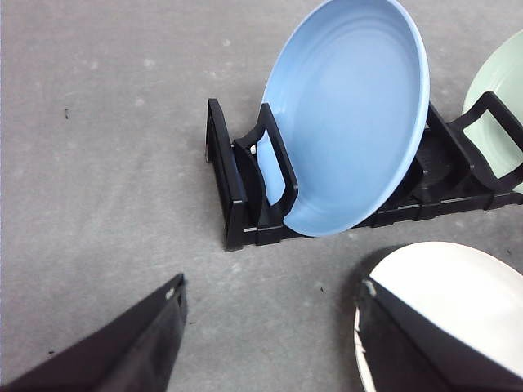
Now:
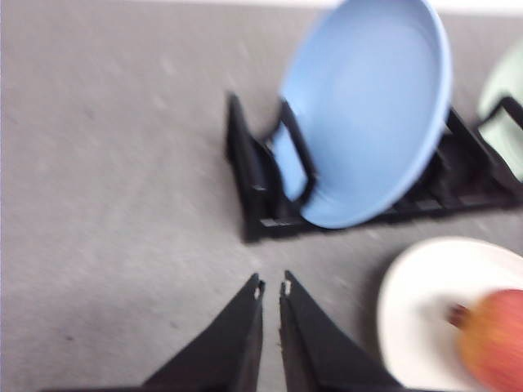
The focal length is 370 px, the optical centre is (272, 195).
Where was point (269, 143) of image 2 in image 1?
[251, 146]
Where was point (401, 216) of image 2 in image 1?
[381, 216]
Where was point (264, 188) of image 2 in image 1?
[242, 199]
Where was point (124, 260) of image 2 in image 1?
[104, 270]
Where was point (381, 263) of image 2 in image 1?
[358, 263]
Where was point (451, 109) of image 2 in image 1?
[433, 109]
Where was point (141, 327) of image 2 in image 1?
hidden
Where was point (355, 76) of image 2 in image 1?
[335, 80]
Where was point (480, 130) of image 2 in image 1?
[463, 127]
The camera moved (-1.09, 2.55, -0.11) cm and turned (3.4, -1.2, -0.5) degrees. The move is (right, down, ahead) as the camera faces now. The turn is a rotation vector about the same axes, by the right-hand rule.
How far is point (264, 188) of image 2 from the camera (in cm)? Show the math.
Match in image 1: (242, 199)
Lens distortion: small
With the camera's turn undone = (242, 199) rotated by (-3.4, 1.2, 0.5) degrees = (250, 221)
Parallax in y = 221 - 188 = 33 px
Pixels from centre = 221 - 195 = 26 px
Depth = (focal length * move down - pixels from centre * move ahead) / parallax = (370 * 2.55 - 26 * (-0.11)) / 33 = (943.5 - (-2.86)) / 33 = 946.36 / 33 = 28.7 cm
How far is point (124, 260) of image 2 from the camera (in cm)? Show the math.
Match in image 1: (104, 270)
Lens distortion: small
With the camera's turn undone = (104, 270) rotated by (-3.4, 1.2, 0.5) degrees = (110, 291)
Parallax in y = 291 - 260 = 31 px
Pixels from centre = 291 - 195 = 96 px
Depth = (focal length * move down - pixels from centre * move ahead) / parallax = (370 * 2.55 - 96 * (-0.11)) / 31 = (943.5 - (-10.56)) / 31 = 954.06 / 31 = 30.8 cm
